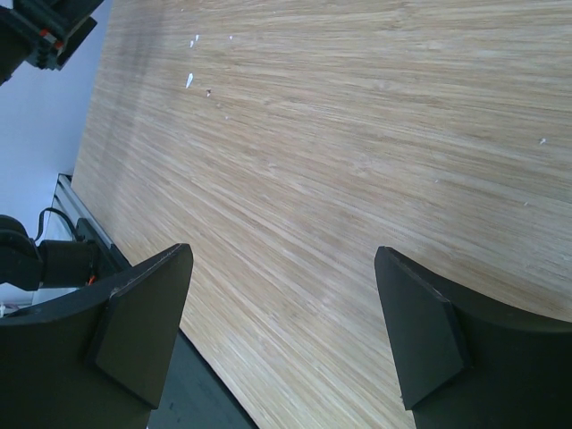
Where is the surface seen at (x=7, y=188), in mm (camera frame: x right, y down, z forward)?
(-523, -49, 647)

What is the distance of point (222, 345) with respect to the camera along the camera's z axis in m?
0.277

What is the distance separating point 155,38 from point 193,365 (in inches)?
15.26

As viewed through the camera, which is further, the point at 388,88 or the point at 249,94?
the point at 249,94

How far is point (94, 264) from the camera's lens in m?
0.460

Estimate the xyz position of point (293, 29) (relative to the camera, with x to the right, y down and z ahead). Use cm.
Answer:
(0.5, -13.8, 26.0)

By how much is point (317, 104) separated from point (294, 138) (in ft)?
0.092

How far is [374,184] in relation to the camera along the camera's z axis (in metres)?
0.198

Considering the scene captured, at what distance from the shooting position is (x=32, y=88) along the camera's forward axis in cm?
61.5

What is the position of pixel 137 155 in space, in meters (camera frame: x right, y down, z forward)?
(-0.188, -0.074, 0.437)

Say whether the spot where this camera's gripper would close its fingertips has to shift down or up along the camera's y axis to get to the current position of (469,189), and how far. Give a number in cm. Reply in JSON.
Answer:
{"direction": "up", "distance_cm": 2.9}

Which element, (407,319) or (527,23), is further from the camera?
(527,23)

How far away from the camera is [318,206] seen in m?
0.224

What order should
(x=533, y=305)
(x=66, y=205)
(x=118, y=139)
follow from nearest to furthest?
(x=533, y=305) → (x=118, y=139) → (x=66, y=205)

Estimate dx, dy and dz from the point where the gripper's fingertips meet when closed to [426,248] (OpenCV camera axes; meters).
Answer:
(0.072, -0.001, 0.024)

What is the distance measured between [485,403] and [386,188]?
0.439ft

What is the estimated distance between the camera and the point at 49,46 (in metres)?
0.358

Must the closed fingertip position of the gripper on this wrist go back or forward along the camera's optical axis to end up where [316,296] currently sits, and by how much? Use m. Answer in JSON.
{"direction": "forward", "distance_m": 0.068}

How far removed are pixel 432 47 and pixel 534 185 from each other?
0.291 ft

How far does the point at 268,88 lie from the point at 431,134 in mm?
142

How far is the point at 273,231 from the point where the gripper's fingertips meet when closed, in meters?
0.101

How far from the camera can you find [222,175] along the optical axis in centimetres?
30.3

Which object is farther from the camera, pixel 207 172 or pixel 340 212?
pixel 207 172

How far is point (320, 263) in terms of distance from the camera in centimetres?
21.8

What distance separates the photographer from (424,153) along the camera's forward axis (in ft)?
0.589

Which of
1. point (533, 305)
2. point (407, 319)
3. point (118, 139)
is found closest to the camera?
point (407, 319)

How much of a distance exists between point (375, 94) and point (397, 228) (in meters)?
0.080
